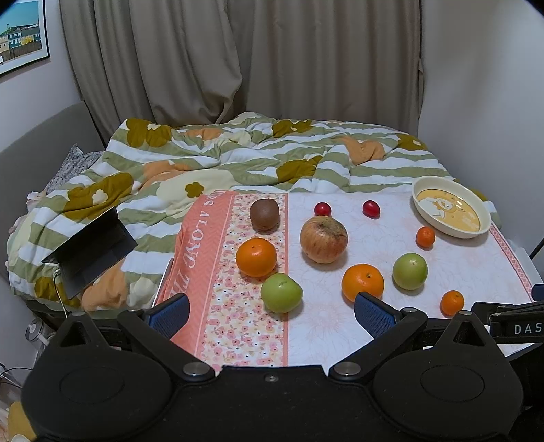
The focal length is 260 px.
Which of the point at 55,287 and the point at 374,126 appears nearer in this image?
the point at 55,287

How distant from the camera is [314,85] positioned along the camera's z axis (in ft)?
4.613

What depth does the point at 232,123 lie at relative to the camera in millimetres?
1360

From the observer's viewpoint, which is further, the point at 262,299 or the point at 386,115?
the point at 386,115

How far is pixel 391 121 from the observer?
1513 millimetres

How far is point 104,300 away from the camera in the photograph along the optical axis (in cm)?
59.9

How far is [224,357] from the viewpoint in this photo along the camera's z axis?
0.916 ft

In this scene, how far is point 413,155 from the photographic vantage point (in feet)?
3.398

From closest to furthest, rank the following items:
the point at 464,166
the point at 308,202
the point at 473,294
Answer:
1. the point at 473,294
2. the point at 308,202
3. the point at 464,166

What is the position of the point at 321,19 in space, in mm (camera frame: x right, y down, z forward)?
(275, -1150, 1103)

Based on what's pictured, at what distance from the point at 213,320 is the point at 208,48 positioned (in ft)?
4.496

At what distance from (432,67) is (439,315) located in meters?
1.439

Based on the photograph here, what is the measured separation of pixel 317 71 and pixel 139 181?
3.796 feet

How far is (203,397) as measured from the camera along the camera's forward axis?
0.158ft

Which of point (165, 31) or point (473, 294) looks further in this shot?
point (165, 31)

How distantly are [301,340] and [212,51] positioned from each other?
1418 millimetres

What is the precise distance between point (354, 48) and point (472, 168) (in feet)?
3.084

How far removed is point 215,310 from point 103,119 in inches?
64.80

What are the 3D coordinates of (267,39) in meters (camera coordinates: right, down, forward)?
(-0.024, -1.030, 1.183)

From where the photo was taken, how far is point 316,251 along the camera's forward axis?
1.167 feet

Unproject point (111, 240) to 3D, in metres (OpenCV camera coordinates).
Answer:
(-0.542, 0.056, 0.741)

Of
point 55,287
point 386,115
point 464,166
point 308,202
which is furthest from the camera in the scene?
point 386,115

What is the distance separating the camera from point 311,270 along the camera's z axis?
14.93 inches
